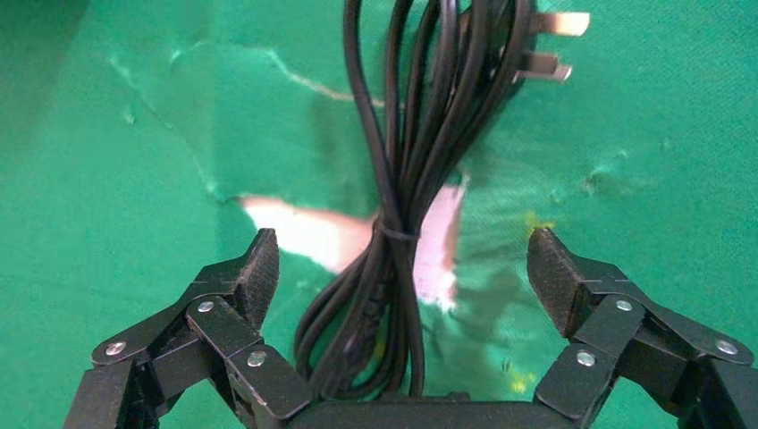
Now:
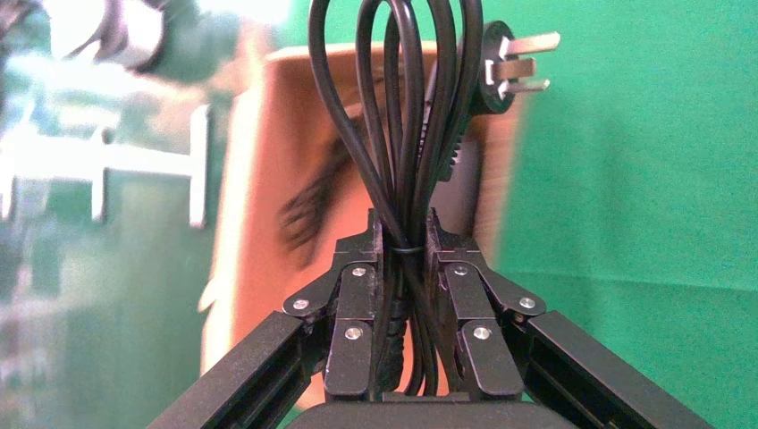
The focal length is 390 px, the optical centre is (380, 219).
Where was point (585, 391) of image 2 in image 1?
on the gripper
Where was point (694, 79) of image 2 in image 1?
out of view
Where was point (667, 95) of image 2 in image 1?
out of view
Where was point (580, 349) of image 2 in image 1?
on the gripper
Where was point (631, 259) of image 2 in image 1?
out of view
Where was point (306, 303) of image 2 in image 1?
on the gripper
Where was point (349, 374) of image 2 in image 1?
on the gripper
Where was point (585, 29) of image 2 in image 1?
out of view
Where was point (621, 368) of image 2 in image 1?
on the gripper
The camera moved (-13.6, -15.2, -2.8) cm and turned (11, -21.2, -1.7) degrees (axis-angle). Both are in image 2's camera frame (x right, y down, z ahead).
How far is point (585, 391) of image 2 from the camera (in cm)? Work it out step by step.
Match in image 1: it moves with the camera, so can't triangulate
Estimated depth ≈ 8.8 cm
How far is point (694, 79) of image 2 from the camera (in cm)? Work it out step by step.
Match in image 1: out of view, so can't triangulate
Estimated depth ≈ 21.6 cm
